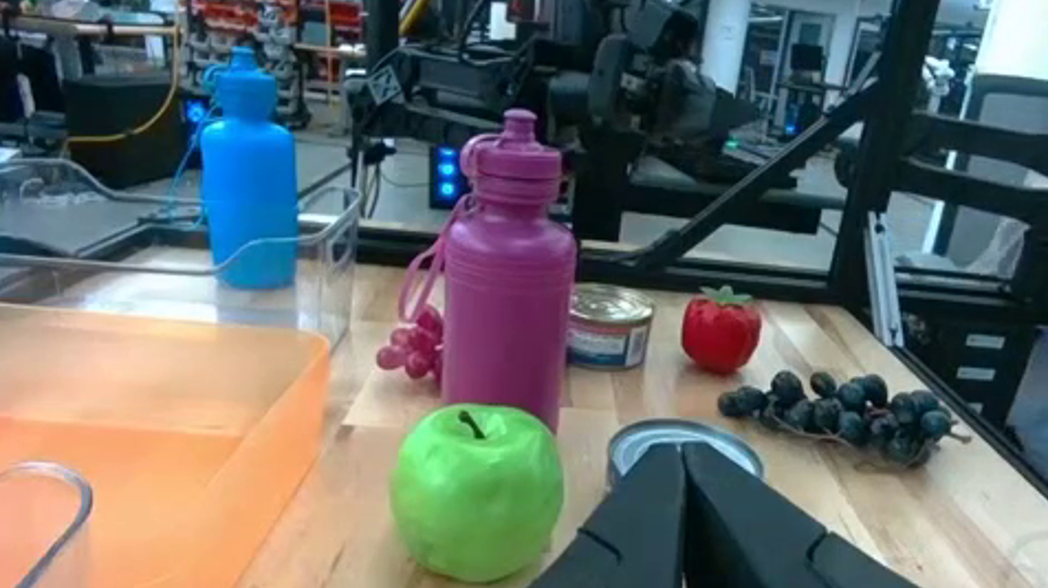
- Depth of the blue bottle seen at 245,146 from the viewer?
[A] 26.1 centimeters
[B] 56.1 centimeters
- B
- Could you tell me whether the glossy green apple would fit into a gap 10 centimeters wide?
[A] No
[B] Yes
- B
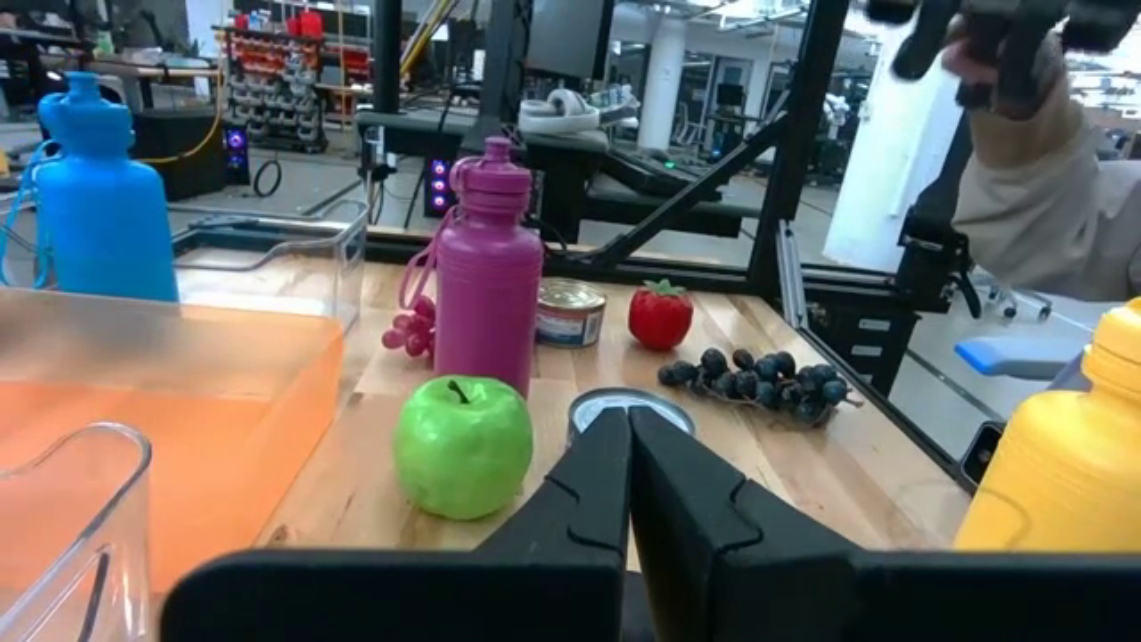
- Depth of the purple bottle seen at 489,250 from the viewer?
[A] 24.5 centimeters
[B] 38.3 centimeters
- B
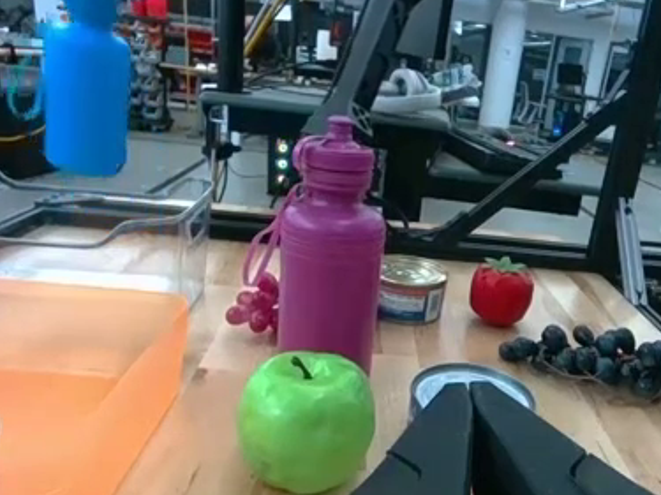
- Depth of the purple bottle from the viewer?
[A] 38.3 centimeters
[B] 17.8 centimeters
[C] 82.2 centimeters
- A
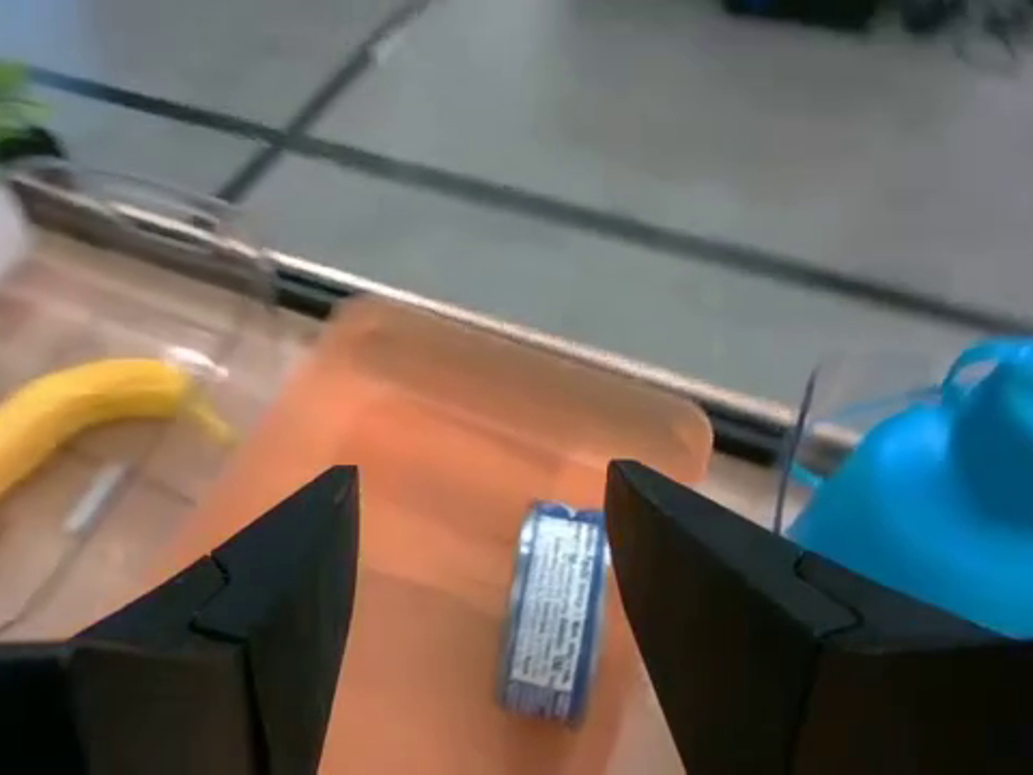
- Depth of the can from the viewer?
[A] 17.0 centimeters
[B] 24.2 centimeters
- B
